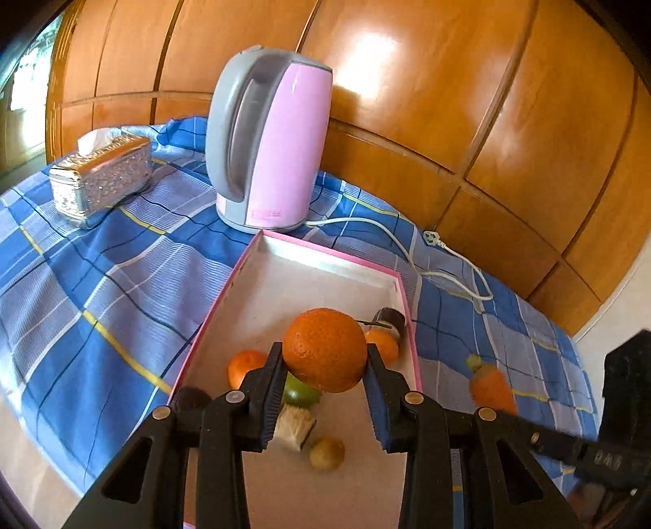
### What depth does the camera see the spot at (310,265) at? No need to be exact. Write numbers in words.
thirty-one centimetres

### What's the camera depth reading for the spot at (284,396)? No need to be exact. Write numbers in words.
sixteen centimetres

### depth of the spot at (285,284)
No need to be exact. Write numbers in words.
twenty-eight centimetres

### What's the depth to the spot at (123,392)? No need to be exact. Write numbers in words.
thirteen centimetres

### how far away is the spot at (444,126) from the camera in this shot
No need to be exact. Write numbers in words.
thirty-six centimetres

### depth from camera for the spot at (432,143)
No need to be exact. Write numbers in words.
thirty-nine centimetres

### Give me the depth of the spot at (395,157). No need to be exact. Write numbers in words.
forty-three centimetres

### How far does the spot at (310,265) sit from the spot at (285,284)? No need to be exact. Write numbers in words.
five centimetres

